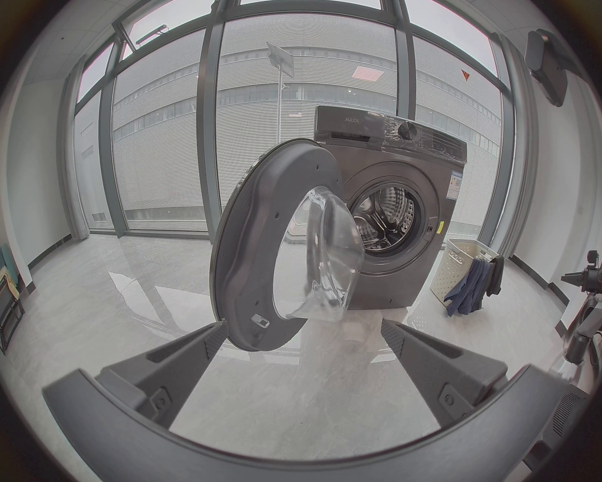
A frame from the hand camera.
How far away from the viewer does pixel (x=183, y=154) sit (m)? 1.093
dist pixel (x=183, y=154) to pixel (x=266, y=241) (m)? 1.489
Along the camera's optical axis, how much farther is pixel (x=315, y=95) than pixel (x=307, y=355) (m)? 0.365
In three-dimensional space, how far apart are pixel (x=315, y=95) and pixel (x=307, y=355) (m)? 1.523
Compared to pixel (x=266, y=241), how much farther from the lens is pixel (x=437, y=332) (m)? 0.397
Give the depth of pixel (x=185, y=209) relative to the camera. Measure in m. 1.316
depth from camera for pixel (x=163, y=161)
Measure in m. 1.111
